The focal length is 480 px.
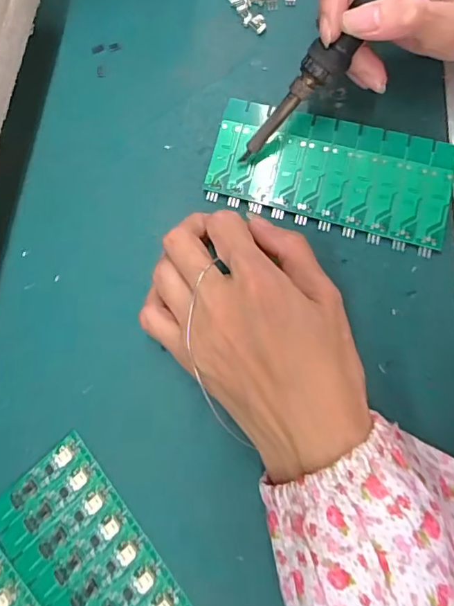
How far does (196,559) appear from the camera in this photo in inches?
11.48

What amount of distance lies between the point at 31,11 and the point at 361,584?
1.083 ft

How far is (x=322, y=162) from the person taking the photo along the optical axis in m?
0.29

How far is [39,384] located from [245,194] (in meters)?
0.17

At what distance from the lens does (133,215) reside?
12.06 inches

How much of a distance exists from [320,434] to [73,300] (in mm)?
160

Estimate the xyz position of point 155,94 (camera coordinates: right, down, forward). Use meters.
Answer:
(-0.051, -0.150, 0.308)

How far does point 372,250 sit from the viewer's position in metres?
0.29

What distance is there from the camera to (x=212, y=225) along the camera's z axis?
0.802 ft

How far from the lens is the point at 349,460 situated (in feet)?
0.75

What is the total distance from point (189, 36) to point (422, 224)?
0.651ft

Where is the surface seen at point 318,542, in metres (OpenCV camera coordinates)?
(0.033, 0.086, 0.231)

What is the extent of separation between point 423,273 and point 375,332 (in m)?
0.04

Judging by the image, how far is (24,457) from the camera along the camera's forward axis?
0.29 meters

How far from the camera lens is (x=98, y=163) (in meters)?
0.30

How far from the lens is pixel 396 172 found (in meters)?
0.29

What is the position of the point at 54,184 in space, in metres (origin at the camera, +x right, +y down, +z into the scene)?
(-0.118, -0.083, 0.302)

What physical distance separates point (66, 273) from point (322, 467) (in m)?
0.18
